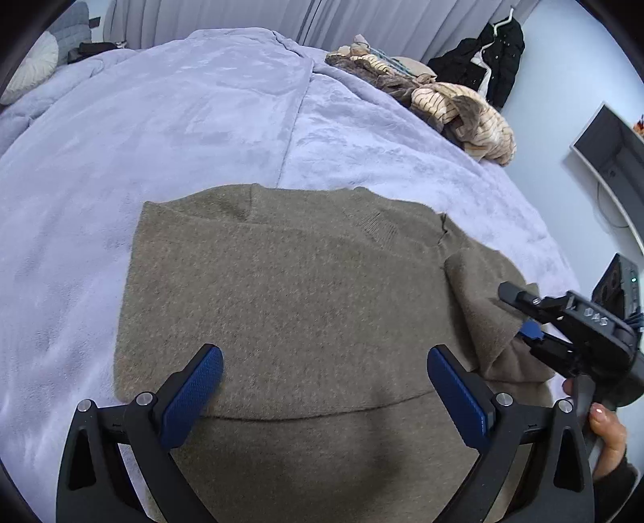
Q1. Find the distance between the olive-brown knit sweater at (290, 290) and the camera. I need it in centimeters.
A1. 16.2 cm

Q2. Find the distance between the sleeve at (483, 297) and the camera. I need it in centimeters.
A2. 19.9 cm

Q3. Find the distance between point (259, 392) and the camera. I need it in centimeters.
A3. 12.2 cm

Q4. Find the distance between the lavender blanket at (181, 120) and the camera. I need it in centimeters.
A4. 22.5 cm

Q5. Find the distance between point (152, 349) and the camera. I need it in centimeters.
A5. 10.8 cm

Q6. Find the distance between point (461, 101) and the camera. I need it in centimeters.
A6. 42.5 cm

